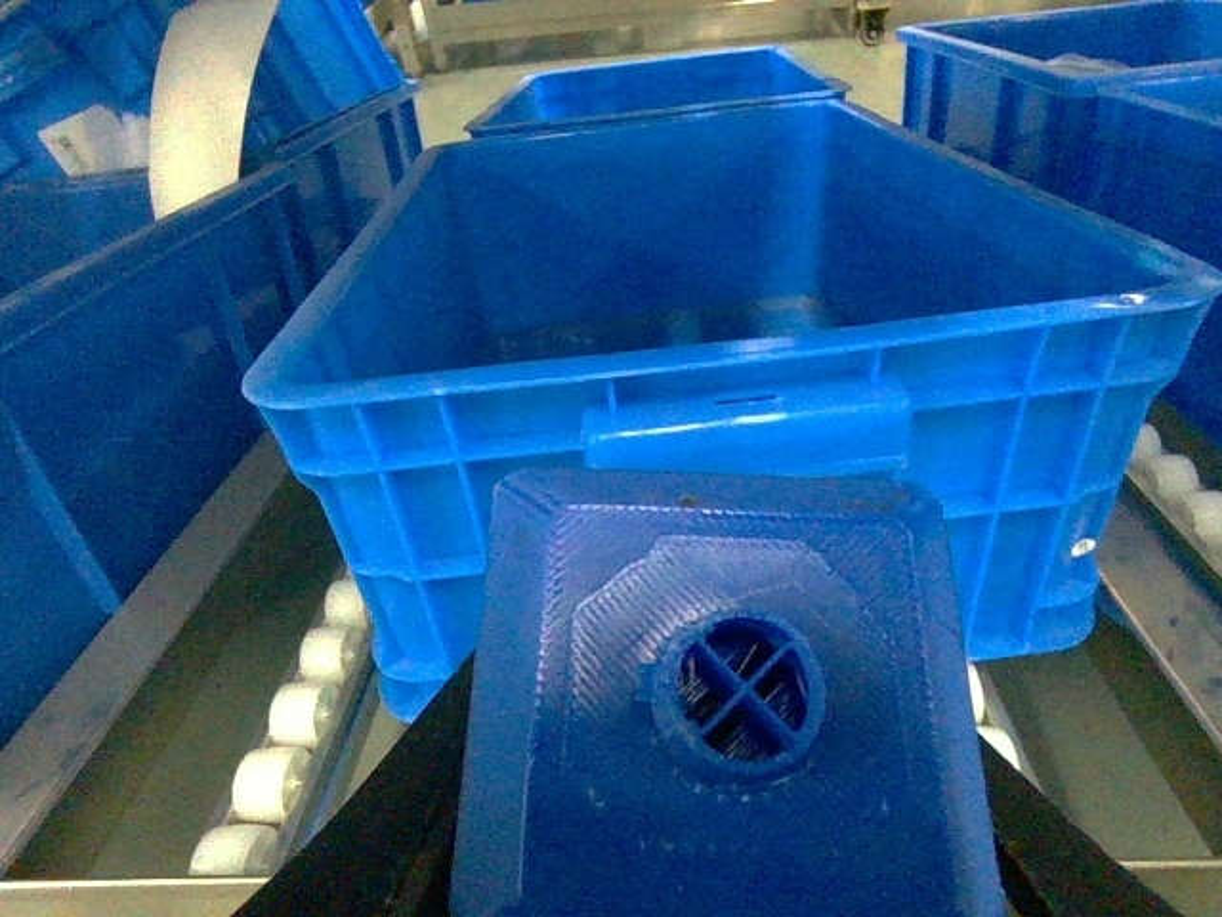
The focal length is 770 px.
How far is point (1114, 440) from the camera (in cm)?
27.0
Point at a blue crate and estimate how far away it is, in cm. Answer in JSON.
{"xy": [816, 268], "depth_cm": 63.8}
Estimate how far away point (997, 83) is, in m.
0.69
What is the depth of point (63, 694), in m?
0.34
